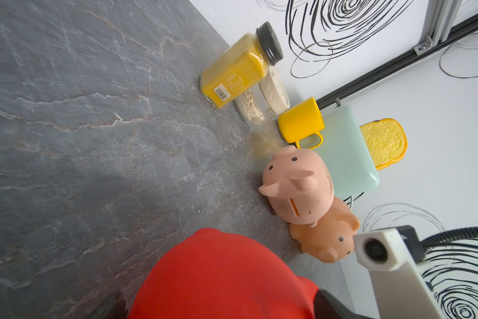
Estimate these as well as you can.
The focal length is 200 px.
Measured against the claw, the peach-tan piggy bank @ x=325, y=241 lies right.
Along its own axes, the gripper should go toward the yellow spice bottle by 2.6 centimeters right and 9.0 centimeters up.
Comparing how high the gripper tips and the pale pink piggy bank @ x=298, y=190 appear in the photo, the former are lower.
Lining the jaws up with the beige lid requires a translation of 8.5 centimeters right and 6.9 centimeters up.
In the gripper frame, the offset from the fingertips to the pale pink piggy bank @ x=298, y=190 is 11.3 centimeters right, 5.0 centimeters down and 18.2 centimeters forward.
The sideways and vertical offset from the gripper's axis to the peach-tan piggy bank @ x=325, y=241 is 18.0 centimeters right and 14.6 centimeters down.
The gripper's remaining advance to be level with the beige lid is 27.8 centimeters.
